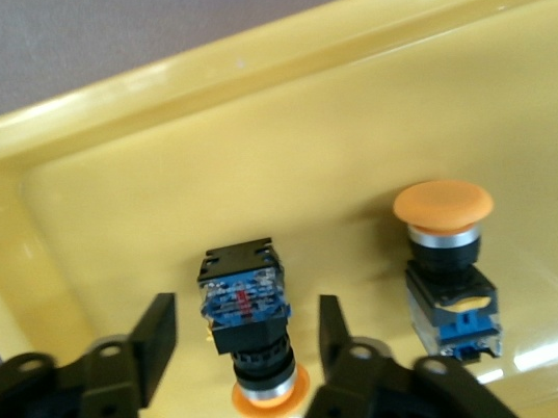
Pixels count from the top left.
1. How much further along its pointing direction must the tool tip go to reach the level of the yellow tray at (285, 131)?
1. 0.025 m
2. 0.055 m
1
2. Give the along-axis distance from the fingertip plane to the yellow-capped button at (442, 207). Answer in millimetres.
9 mm
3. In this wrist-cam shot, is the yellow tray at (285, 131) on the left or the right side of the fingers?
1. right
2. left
1
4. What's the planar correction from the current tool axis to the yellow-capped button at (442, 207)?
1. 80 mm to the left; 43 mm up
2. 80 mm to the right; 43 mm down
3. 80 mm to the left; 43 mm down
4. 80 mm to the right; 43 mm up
4
